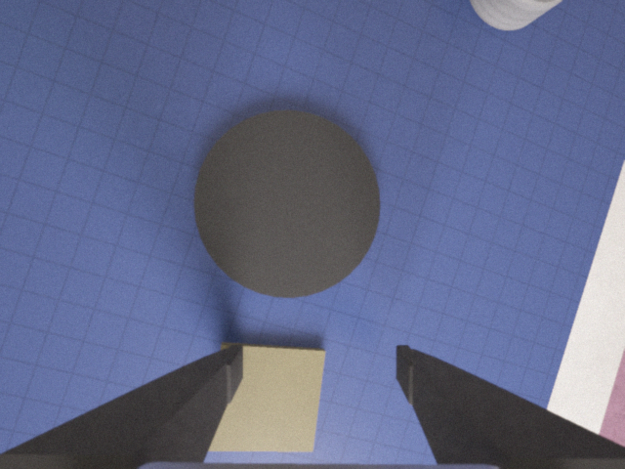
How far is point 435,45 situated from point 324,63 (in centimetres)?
5.8

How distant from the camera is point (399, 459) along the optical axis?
0.19 metres

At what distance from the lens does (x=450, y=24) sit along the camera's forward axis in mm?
183

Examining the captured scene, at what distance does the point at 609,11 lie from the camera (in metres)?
0.20

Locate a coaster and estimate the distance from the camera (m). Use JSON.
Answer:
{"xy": [287, 203], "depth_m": 0.167}

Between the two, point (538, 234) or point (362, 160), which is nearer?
point (362, 160)

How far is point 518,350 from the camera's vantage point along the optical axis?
197 millimetres

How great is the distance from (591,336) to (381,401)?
5.11 inches

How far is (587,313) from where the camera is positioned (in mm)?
206

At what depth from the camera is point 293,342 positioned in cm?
17.4

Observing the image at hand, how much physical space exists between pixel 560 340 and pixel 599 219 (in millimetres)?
72

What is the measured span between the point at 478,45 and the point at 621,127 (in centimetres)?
9.9

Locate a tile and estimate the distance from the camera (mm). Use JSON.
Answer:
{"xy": [273, 401], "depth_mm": 169}

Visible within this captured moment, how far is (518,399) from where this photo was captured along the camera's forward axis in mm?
100

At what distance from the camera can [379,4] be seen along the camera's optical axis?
17.5 cm

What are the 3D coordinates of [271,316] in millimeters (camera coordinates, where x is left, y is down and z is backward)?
(19, 39, -171)

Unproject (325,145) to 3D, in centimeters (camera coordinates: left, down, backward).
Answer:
(-0.6, -4.2, -16.9)

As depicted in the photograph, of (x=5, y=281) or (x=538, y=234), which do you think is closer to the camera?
(x=5, y=281)
